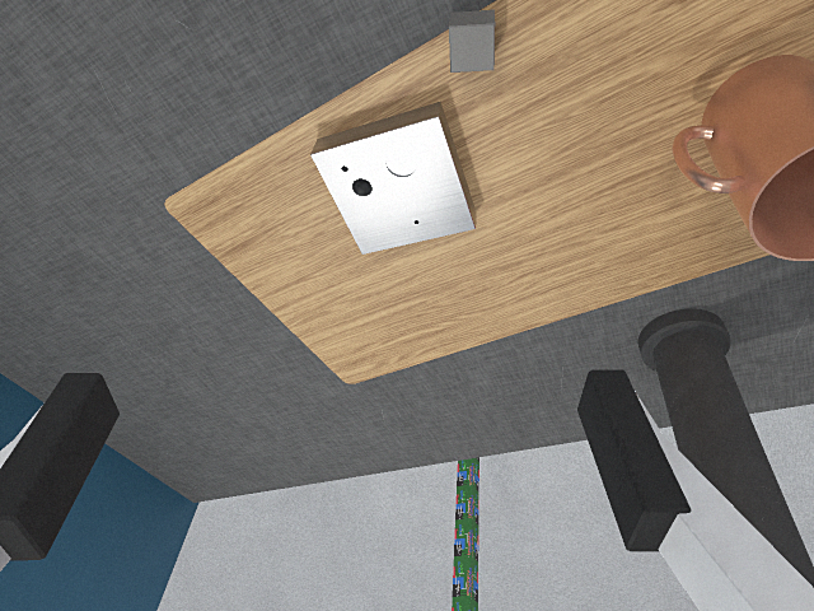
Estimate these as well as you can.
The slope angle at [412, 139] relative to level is 0 degrees.
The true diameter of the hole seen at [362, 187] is 19 mm.
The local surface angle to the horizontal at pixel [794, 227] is 89 degrees.
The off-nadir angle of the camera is 45 degrees.
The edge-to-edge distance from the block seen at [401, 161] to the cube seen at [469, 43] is 36 mm.
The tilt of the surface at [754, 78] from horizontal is 87 degrees.
